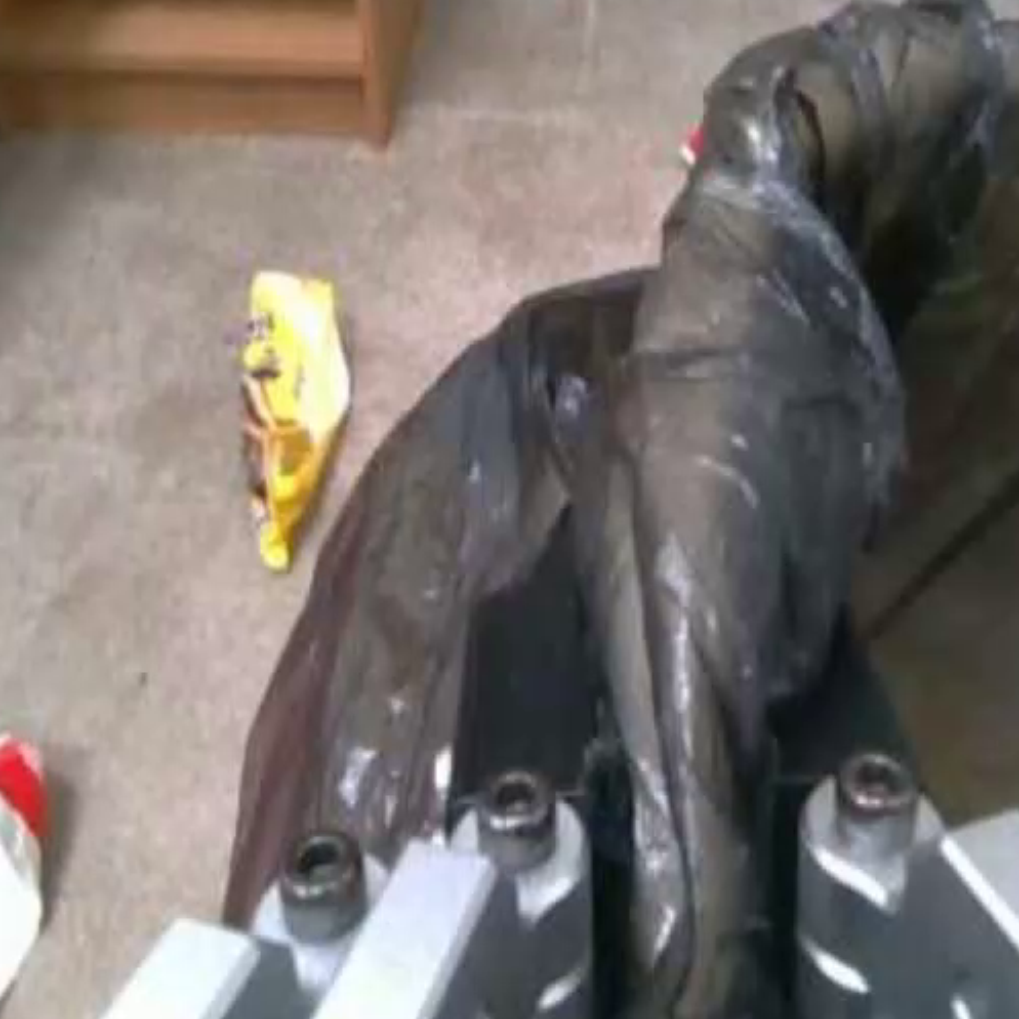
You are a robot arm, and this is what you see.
Would you mind estimating how wide the yellow wrapper is? Answer: About 77 mm, judging by the image.
how far away is the yellow wrapper from the camera in this shot Answer: 803 mm from the camera.
